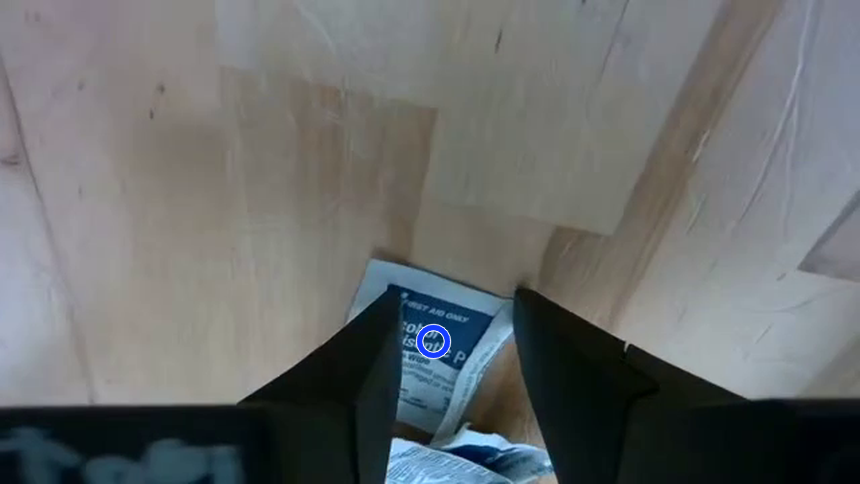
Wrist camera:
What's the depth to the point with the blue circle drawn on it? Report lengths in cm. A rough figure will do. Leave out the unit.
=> 11
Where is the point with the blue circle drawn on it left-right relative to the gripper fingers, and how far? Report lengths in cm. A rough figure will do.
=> 1 left
